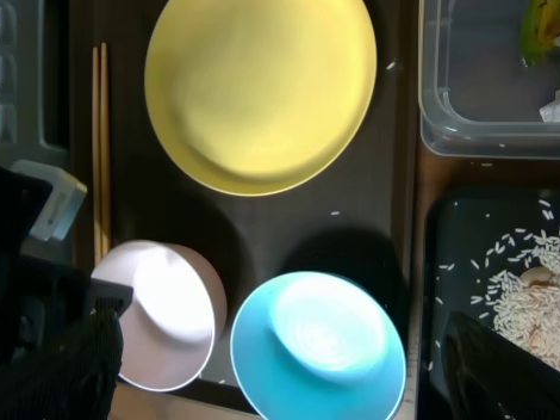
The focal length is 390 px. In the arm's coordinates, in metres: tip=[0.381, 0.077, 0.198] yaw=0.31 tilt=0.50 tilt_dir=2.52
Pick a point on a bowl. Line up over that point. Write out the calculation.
Bowl: pixel (173, 319)
Going straight down, the gripper lands at: (363, 241)
Error right in the image ≈ -0.165 m
Error up in the image ≈ -0.077 m
Image right, in the arm's axes = (cos(yaw), sin(yaw)) = (cos(0.31), sin(0.31)) = (0.952, 0.305)
Image up, in the arm's axes = (-sin(yaw), cos(yaw)) = (-0.305, 0.952)
Move = error right · image right + error up · image up = -0.165 · (0.952, 0.305) + (-0.077) · (-0.305, 0.952) = (-0.134, -0.124) m
New position = tip + move = (0.381, 0.077) + (-0.134, -0.124) = (0.247, -0.047) m
Distance to move = √((-0.134)² + (-0.124)²) = 0.183 m
Lined up already (within 0.02 m)? 0.183 ≥ 0.02, so no
